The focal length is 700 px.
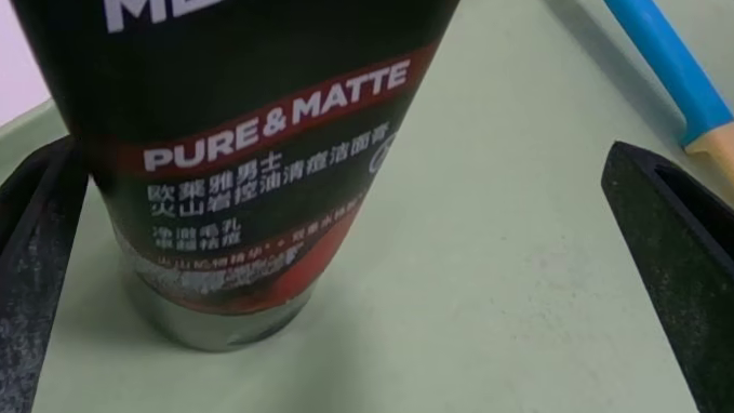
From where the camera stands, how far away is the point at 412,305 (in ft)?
0.604

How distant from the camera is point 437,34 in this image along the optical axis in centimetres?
10.7

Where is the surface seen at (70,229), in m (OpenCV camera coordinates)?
(-0.048, 0.004, 0.108)

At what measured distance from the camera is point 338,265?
7.26 inches

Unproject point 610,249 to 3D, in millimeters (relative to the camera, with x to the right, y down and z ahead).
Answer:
(69, 12, 210)

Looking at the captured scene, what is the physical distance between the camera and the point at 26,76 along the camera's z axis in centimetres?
18.9

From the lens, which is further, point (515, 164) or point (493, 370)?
point (515, 164)

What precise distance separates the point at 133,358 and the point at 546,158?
13.6 centimetres

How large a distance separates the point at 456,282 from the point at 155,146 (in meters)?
0.119

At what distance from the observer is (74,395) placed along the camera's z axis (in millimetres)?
151

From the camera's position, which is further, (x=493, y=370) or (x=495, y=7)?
(x=495, y=7)

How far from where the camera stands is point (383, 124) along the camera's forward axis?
114 millimetres

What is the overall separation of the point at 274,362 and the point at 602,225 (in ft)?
0.352

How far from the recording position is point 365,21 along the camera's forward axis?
0.092 meters

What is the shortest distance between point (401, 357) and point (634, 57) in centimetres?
14.7

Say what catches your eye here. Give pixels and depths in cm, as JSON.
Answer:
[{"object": "black face-wash tube", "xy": [248, 60], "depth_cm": 8.4}]

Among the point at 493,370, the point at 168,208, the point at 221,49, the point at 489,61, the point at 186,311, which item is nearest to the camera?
the point at 221,49

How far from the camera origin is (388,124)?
0.116 meters
